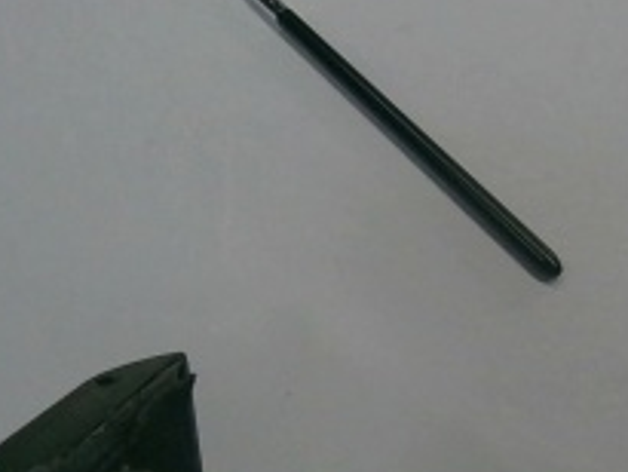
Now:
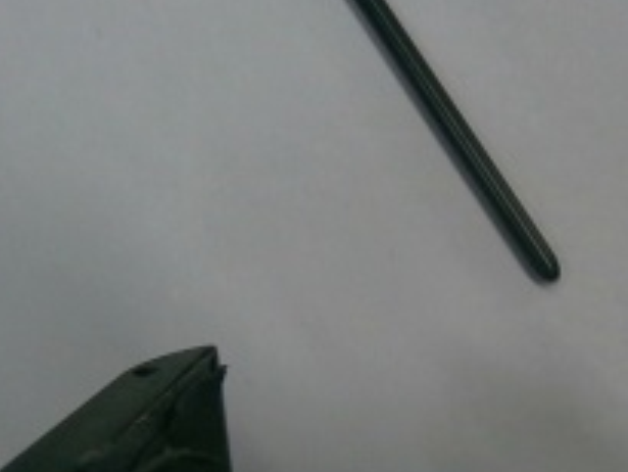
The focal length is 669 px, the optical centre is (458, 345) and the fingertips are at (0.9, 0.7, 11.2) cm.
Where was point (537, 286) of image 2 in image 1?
[541, 284]
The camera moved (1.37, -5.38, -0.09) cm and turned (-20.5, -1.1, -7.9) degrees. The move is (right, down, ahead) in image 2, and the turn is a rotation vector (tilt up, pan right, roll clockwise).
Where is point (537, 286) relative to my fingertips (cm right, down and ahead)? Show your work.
Same point in image 1: (541, 284)
Lens distortion: small
With the camera's turn undone = (541, 284) rotated by (20.5, 1.1, 7.9) degrees = (589, 38)
Parallax in y = 38 - 286 = -248 px
Pixels from centre = 38 - 345 = -307 px
Depth = (focal length × move down - pixels from centre × move ahead) / parallax = (669 × (-5.38) - (-307) × (-0.09)) / (-248) = (-3599.22 - 27.63) / (-248) = -3626.85 / (-248) = 14.6 cm
Right of the camera = (x - centre x) × depth / focal length = (537 - 458) × 14.6 / 669 = 1.7 cm
Down from the camera = (y - centre y) × depth / focal length = (286 - 345) × 14.6 / 669 = -1.3 cm
From the fingertips = (right, down, depth) - fingertips = (1.7, -1.3, 14.6) - (0.9, 0.7, 11.2) = (0.8, -2.0, 3.4) cm
Between the fingers? no
